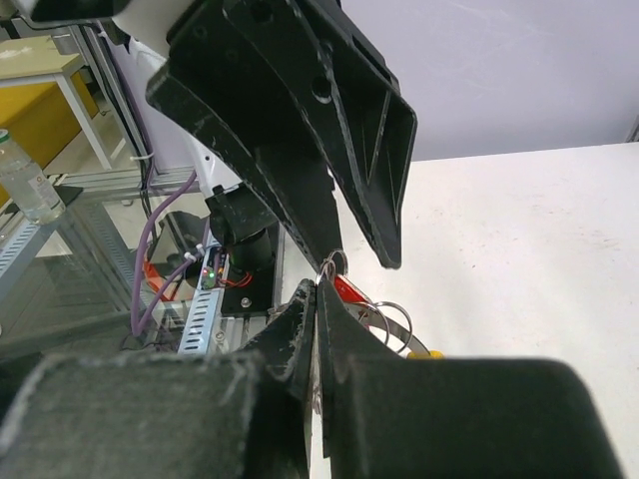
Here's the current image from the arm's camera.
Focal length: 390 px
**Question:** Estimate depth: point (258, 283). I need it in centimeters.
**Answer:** 55.0cm.

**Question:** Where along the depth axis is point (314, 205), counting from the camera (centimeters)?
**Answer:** 19.0cm.

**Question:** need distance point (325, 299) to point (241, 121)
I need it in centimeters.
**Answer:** 9.3cm.

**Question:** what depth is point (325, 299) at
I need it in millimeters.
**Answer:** 119mm.

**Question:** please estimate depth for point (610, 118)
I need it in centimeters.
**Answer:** 77.2cm.

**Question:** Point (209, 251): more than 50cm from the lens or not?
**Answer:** Yes.

